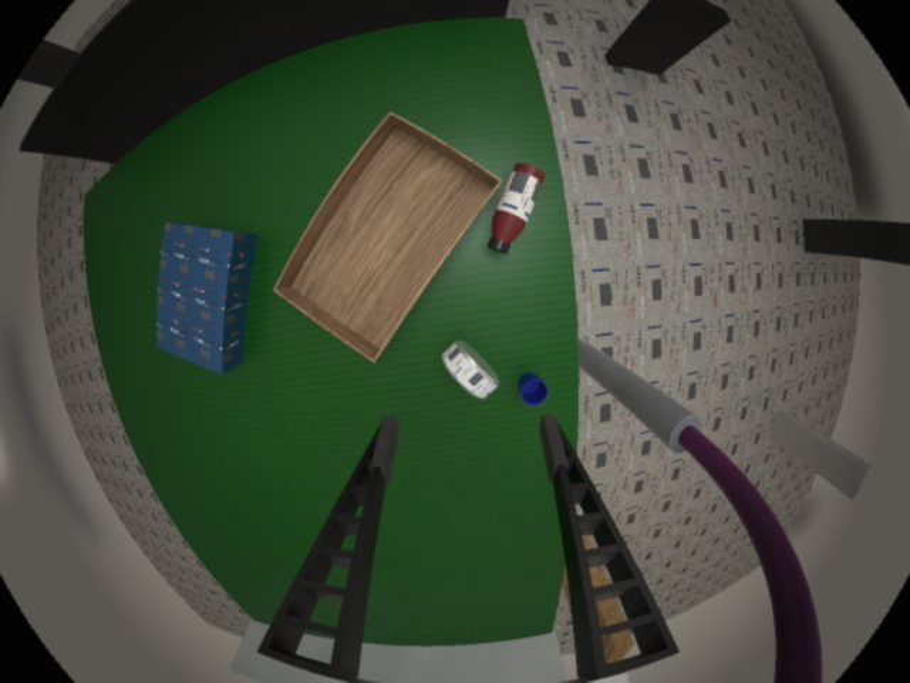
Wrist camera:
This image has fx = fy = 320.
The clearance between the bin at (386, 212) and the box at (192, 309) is 8 cm.
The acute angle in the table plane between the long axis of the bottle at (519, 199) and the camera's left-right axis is 68°.
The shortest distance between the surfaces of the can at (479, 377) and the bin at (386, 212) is 7 cm.
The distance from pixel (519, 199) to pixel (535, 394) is 29 cm.
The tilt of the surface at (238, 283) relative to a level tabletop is 90°.
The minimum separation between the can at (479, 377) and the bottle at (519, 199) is 13 cm.
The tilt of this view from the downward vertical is 14°.
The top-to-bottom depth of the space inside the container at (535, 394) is 4 cm.
